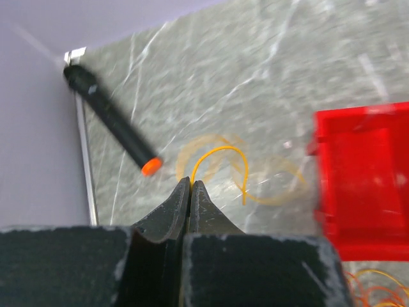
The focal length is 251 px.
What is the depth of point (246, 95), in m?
0.40
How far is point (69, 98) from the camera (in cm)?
49.6
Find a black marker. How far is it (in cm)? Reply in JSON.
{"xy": [108, 115], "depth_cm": 40.9}
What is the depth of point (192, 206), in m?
0.10
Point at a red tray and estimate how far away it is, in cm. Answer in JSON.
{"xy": [358, 172], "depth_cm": 34.2}
